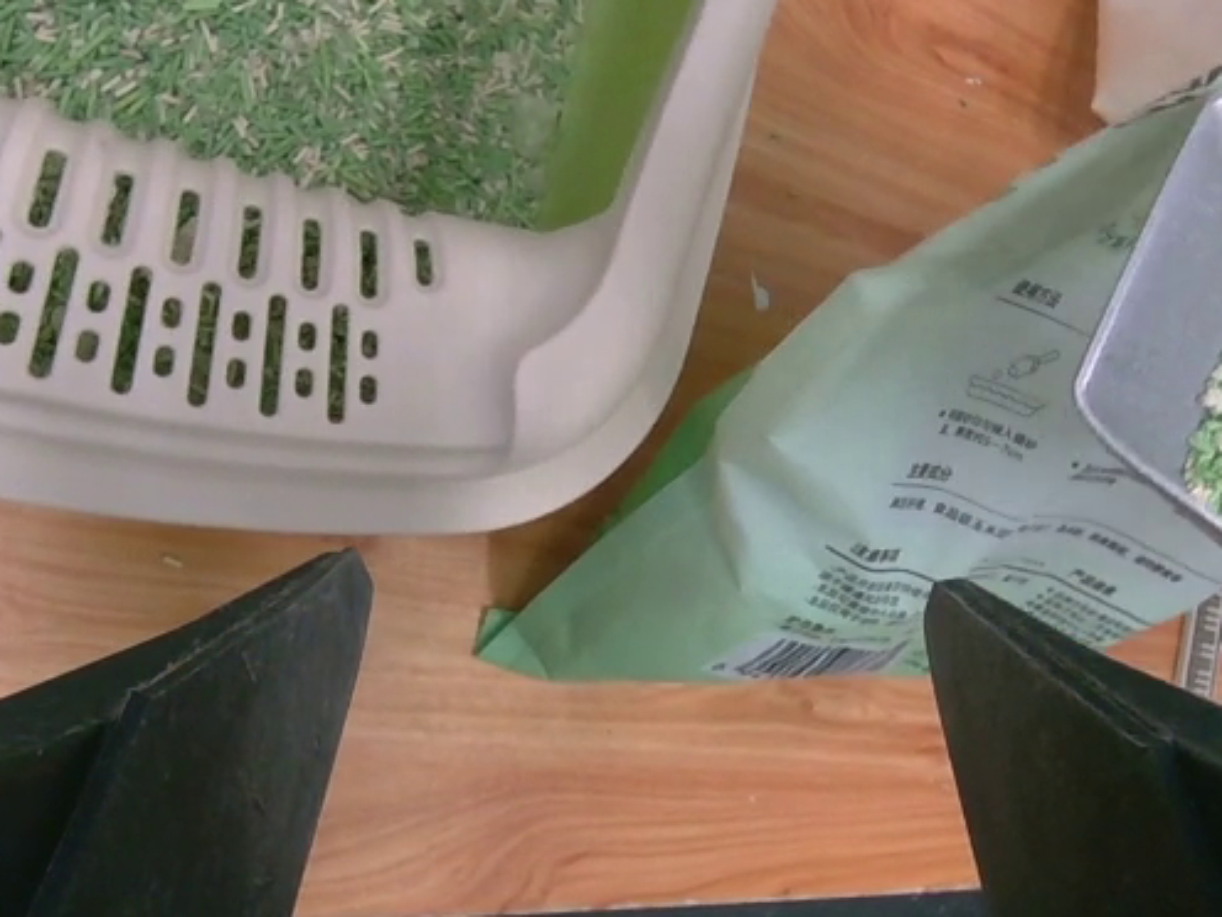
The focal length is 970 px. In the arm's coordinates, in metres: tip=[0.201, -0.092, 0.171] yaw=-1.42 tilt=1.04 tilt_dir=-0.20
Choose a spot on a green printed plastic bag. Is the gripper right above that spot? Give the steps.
Green printed plastic bag: pixel (910, 444)
Going straight down, the gripper lands at: (377, 563)
Gap right in the image: about 0.096 m
Gap up in the image: about 0.033 m
Image right, in the arm's axes = (cos(yaw), sin(yaw)) = (cos(-1.42), sin(-1.42)) = (0.150, -0.989)
Image up, in the arm's axes = (-sin(yaw), cos(yaw)) = (0.989, 0.150)
Move = gap right * image right + gap up * image up = 0.096 * (0.150, -0.989) + 0.033 * (0.989, 0.150) = (0.047, -0.090) m
New position = tip + move = (0.201, -0.092) + (0.047, -0.090) = (0.248, -0.182) m
Length of the move = sqrt(0.047^2 + (-0.090)^2) = 0.102 m
Lined up (within 0.02 m)? 0.102 >= 0.02, so no
